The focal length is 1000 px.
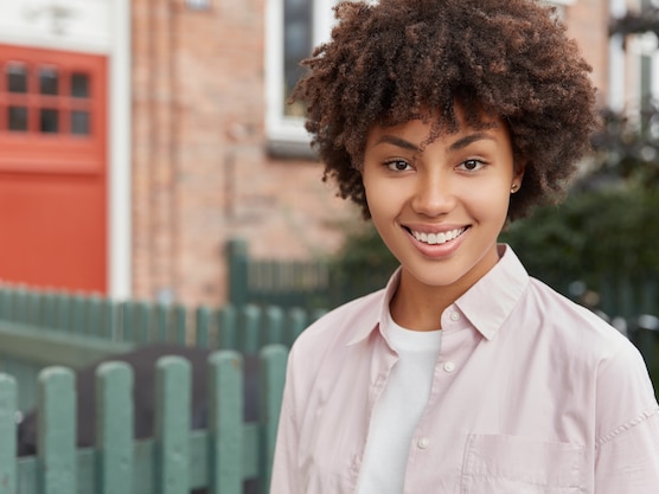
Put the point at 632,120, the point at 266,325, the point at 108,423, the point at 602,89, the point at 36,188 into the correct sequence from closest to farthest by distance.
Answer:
the point at 108,423 < the point at 266,325 < the point at 632,120 < the point at 36,188 < the point at 602,89

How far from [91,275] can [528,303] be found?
6.48 meters

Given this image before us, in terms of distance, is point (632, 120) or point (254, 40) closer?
point (632, 120)

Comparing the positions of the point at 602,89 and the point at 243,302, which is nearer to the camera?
the point at 243,302

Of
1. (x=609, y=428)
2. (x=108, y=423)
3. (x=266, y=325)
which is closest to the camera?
(x=609, y=428)

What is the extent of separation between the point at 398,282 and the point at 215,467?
4.18ft

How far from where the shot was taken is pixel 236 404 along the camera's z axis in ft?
9.13

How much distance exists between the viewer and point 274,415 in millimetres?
2893

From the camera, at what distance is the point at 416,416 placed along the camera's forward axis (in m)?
1.51

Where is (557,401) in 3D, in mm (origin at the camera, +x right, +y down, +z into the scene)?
(313, 211, 1373)

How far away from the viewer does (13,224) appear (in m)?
7.26

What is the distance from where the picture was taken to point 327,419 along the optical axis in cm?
160

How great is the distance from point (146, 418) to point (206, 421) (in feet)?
0.56

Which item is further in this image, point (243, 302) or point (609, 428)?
point (243, 302)

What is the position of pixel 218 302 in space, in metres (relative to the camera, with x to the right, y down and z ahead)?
(-0.89, 0.45, 8.12)

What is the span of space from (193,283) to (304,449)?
253 inches

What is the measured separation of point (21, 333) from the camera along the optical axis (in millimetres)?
4722

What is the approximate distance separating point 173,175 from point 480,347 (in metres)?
6.56

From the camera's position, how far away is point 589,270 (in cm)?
600

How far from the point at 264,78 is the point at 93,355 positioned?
4550mm

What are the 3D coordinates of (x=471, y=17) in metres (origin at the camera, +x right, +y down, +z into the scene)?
(0.21, -0.34, 1.48)

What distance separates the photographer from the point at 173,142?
783 cm

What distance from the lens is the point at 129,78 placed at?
25.0 ft
